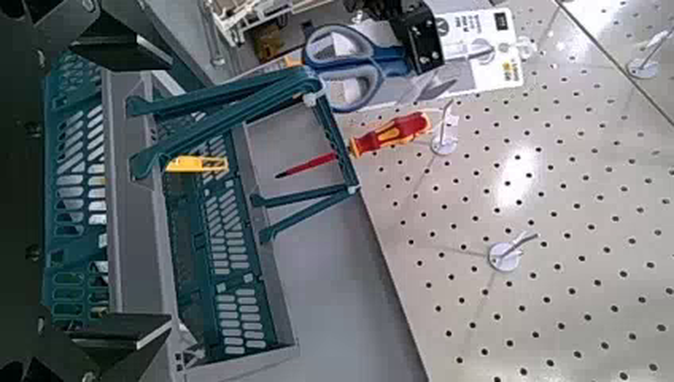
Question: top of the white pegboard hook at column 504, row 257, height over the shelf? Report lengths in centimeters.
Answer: Its top is 4.5 cm up.

